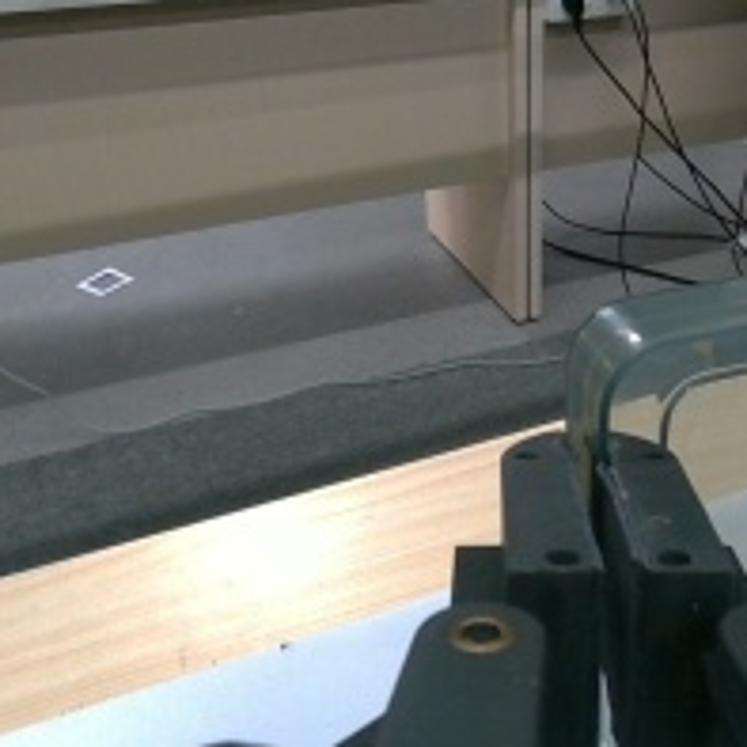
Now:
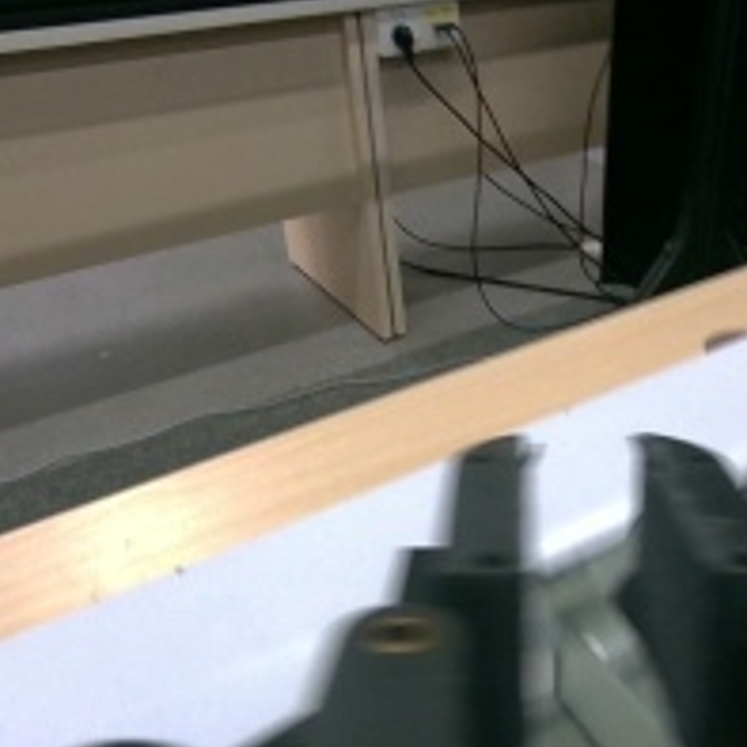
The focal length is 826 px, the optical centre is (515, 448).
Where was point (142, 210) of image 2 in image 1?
[289, 169]
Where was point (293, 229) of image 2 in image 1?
[436, 198]
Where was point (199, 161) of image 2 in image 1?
[350, 122]
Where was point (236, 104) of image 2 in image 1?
[394, 65]
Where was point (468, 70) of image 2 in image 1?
[639, 41]
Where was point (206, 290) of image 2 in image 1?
[343, 253]
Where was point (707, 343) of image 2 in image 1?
out of view
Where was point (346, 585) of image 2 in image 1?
hidden
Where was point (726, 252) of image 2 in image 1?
out of view
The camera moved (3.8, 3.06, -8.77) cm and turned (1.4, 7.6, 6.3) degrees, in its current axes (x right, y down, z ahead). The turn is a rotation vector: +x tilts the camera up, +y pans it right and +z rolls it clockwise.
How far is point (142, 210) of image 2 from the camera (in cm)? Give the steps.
In image 1: (289, 169)
Lens distortion: small
Corrected for the turn = (289, 169) rotated by (-1.4, -7.6, -6.3) degrees = (138, 212)
Parallax in x = 138 - 142 = -4 px, too small to triangulate
Depth by eye ≈ 146.0 cm
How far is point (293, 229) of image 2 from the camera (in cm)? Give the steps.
In image 1: (436, 198)
Lens distortion: small
Corrected for the turn = (436, 198) rotated by (-1.4, -7.6, -6.3) degrees = (298, 231)
Parallax in x = 298 - 293 = 5 px, too small to triangulate
Depth by eye ≈ 210.3 cm
